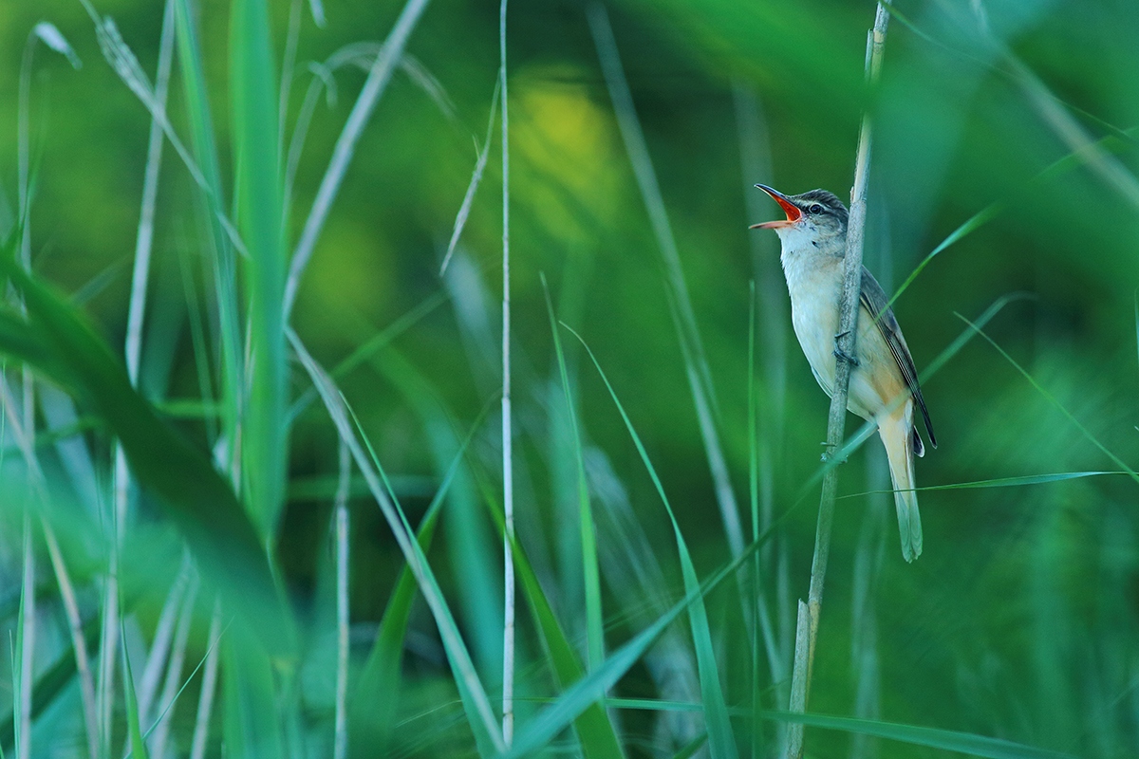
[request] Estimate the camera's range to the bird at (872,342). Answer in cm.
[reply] 54.0 centimetres
